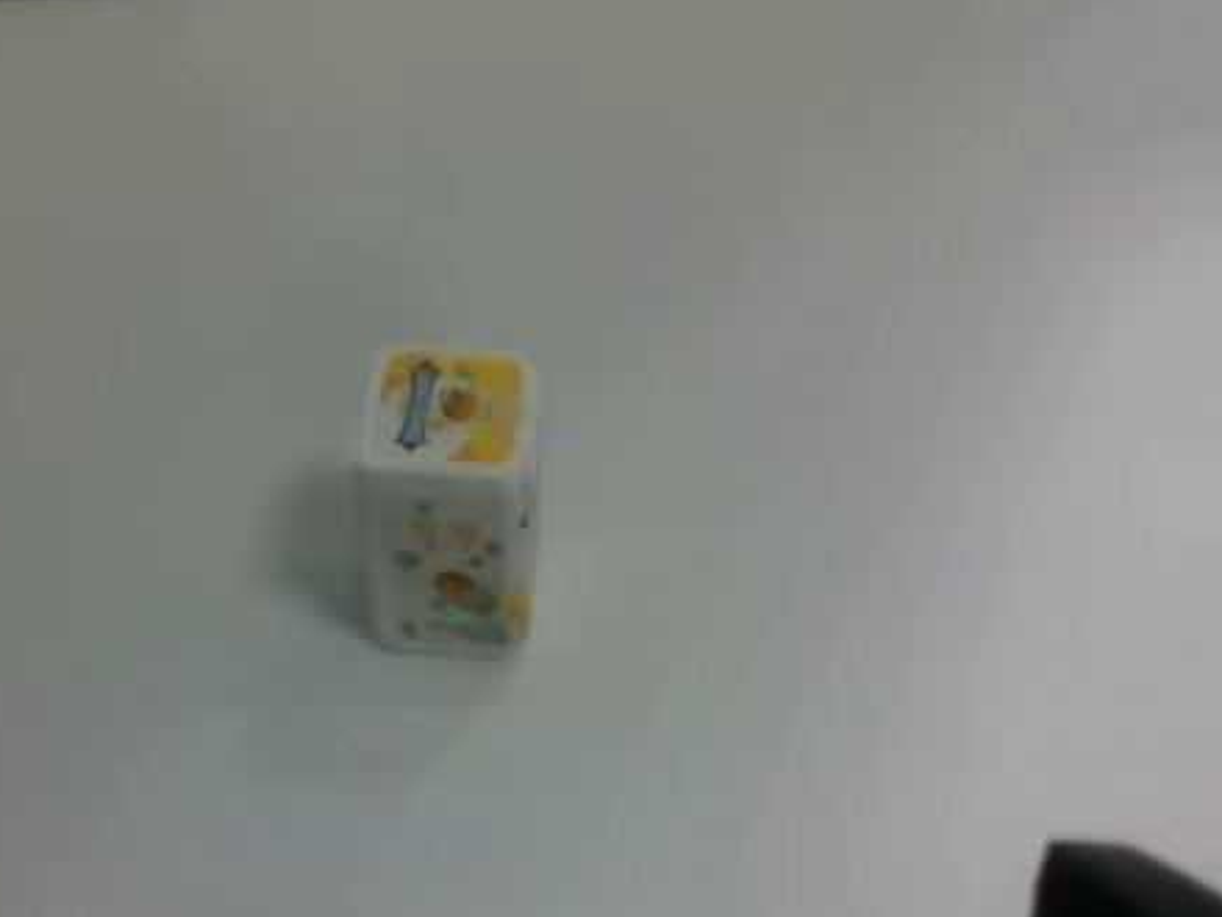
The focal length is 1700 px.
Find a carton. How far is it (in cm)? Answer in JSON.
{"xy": [451, 498], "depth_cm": 38.3}
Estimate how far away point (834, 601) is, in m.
0.45
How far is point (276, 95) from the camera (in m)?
0.57
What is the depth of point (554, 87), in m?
0.57
